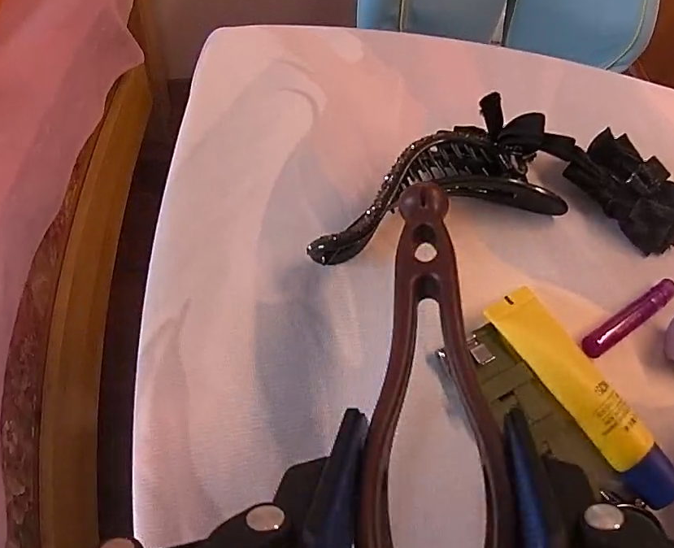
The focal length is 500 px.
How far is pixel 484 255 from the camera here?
19.1 cm

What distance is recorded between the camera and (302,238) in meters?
0.188

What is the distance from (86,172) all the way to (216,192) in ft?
2.172

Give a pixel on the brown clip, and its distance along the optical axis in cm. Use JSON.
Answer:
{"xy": [431, 420], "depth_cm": 15.9}

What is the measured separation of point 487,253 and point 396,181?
4.9 centimetres

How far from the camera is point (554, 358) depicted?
6.25 inches

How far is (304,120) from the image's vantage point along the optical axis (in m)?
0.217

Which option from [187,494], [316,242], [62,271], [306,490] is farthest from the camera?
[62,271]

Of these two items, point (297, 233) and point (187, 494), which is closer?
point (187, 494)

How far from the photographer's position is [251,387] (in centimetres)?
16.1

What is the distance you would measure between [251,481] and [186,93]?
1.184m

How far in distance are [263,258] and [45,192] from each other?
20.13 inches

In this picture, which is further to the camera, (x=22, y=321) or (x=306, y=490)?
(x=22, y=321)

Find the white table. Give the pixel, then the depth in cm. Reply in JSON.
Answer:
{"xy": [244, 290], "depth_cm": 17.7}

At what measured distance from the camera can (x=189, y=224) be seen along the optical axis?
0.188 meters

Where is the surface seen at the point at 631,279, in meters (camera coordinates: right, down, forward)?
(0.128, 0.001, 0.192)

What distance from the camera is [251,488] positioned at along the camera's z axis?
145mm

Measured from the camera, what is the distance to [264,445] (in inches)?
5.97

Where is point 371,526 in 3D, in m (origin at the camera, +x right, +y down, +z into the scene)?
(0.006, 0.051, 0.093)
